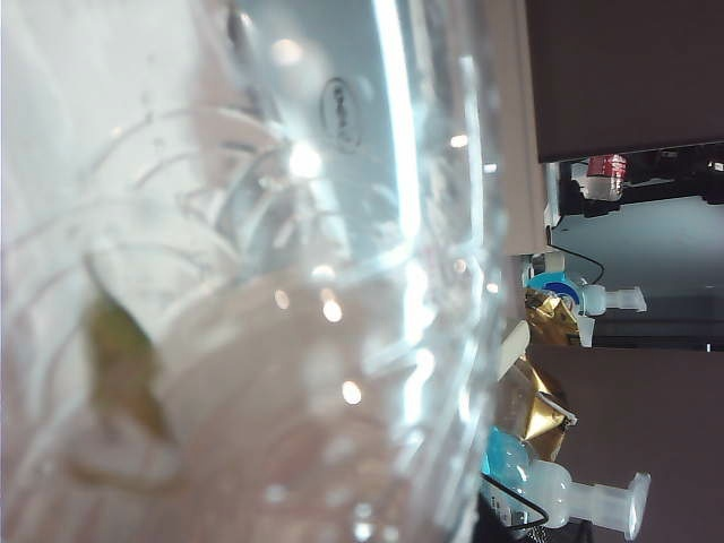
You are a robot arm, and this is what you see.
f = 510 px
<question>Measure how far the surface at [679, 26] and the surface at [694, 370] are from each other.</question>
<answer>Around 0.325m</answer>
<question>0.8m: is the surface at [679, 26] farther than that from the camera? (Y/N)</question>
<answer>N</answer>
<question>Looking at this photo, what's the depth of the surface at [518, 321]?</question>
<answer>Around 0.443m</answer>
